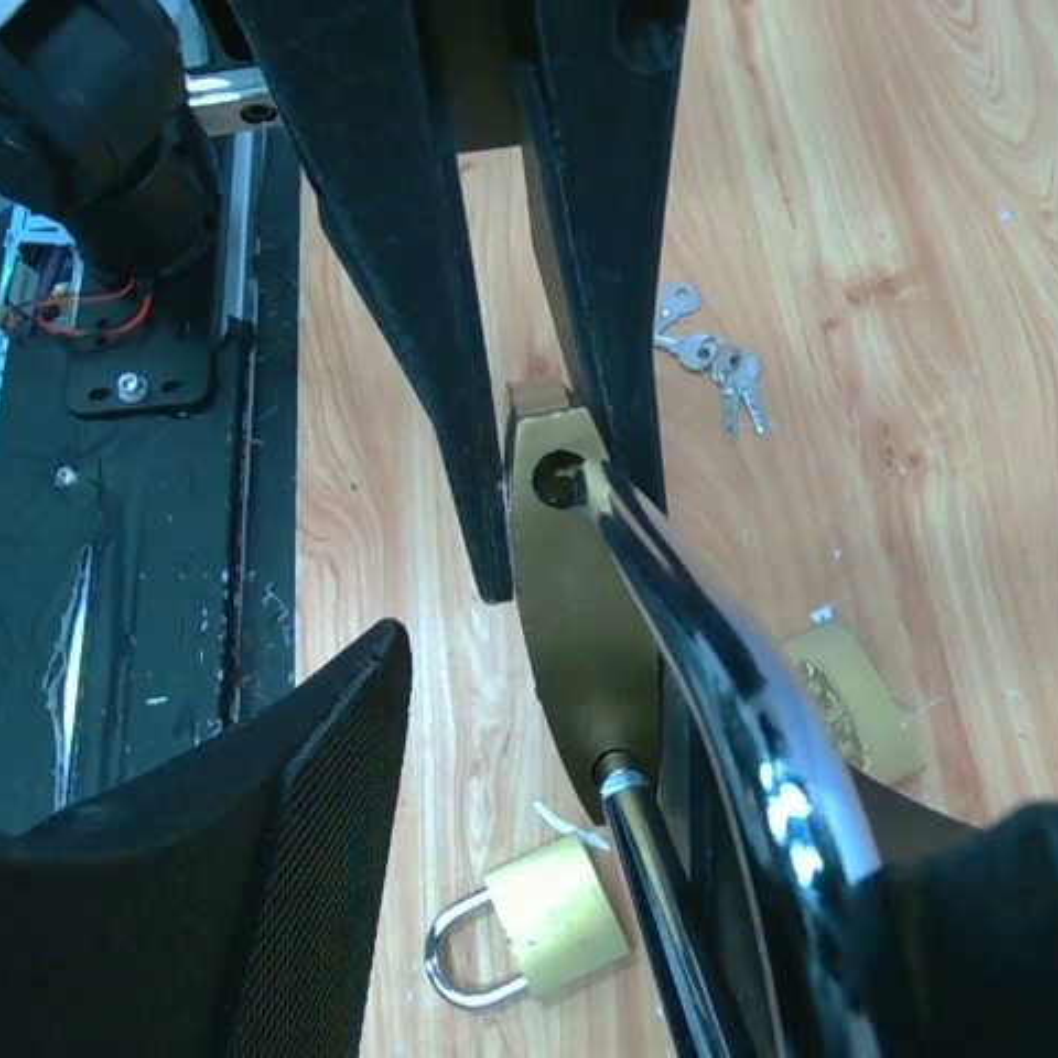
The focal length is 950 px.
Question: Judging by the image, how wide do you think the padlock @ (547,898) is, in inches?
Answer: ~1.9 in

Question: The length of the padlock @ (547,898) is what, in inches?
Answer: ~2.8 in

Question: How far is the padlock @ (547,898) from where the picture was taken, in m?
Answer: ~0.348 m

